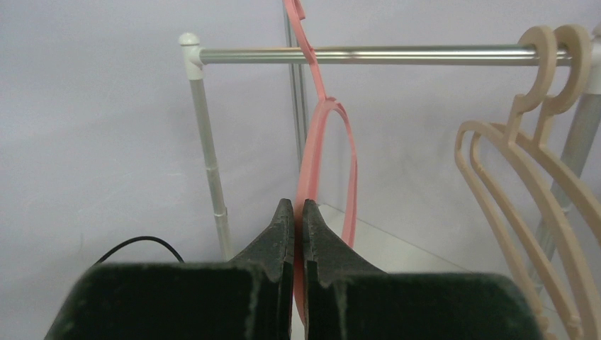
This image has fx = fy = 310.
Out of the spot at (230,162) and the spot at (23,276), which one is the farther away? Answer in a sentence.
The farther one is the spot at (230,162).
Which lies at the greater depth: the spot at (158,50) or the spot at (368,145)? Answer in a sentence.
The farther one is the spot at (368,145).
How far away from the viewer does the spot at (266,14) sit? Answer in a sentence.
It's about 30.5 inches away.
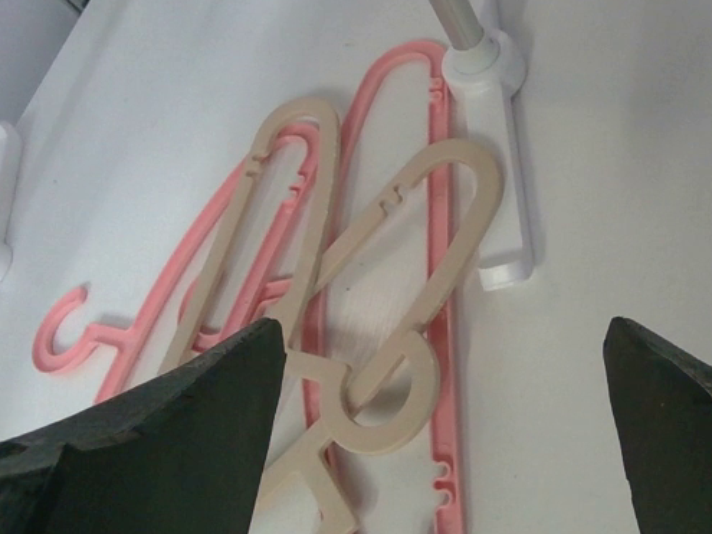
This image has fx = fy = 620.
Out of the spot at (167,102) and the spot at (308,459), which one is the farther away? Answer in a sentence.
The farther one is the spot at (167,102).
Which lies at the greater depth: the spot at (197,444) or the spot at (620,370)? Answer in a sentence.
The farther one is the spot at (620,370).
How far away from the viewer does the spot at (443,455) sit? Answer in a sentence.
It's about 13.4 inches away.
